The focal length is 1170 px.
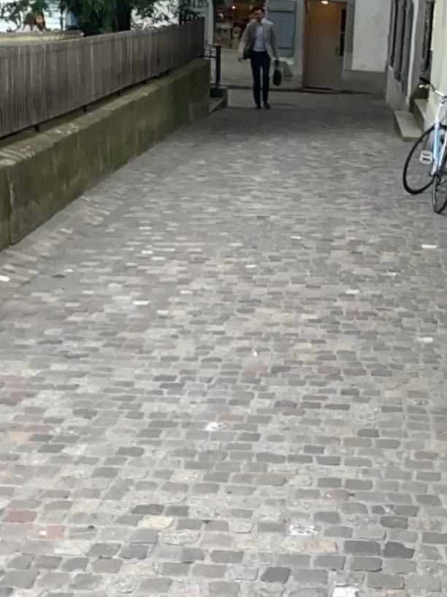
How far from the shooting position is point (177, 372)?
499cm

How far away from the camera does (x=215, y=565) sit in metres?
3.31

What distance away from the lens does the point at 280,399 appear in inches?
184

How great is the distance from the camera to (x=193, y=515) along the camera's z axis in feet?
12.0
